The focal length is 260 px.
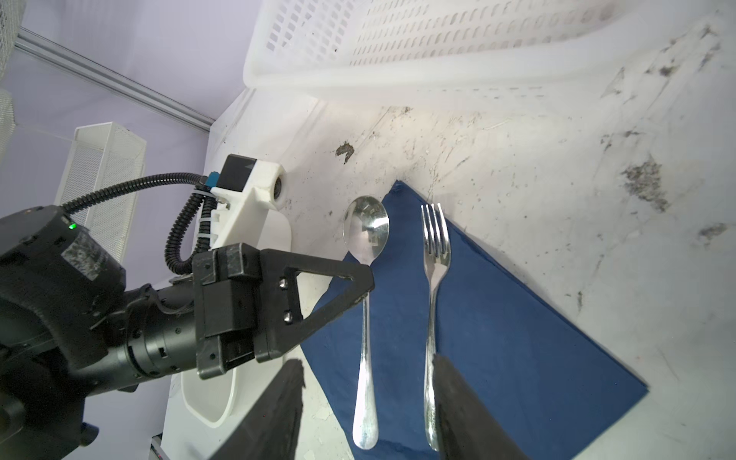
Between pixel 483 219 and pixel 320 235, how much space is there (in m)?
0.189

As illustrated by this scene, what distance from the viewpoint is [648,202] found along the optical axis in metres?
0.140

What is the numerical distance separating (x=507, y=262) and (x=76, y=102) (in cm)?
85.5

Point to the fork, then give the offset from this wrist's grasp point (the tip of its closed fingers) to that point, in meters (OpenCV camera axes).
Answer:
(435, 255), offset (0.060, -0.025, 0.117)

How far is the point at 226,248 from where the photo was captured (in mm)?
155

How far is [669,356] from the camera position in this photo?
12.6 cm

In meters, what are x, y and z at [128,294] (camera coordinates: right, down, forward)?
(-0.157, 0.045, 0.172)

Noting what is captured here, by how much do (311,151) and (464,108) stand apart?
0.717 ft

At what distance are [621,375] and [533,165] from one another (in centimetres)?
12.2

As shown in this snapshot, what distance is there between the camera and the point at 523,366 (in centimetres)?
16.0

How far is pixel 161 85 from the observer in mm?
627

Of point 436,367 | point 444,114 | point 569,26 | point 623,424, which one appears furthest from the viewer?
point 444,114

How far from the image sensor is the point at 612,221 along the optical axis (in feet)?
0.485

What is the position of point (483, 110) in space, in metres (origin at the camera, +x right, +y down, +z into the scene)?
(0.095, -0.083, 0.205)

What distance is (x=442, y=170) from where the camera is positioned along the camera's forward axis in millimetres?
225

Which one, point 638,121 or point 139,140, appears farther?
point 139,140

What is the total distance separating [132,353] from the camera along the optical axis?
162 millimetres

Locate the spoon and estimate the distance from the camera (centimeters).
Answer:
[365,233], 19.6 centimeters

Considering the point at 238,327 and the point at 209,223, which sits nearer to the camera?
the point at 238,327
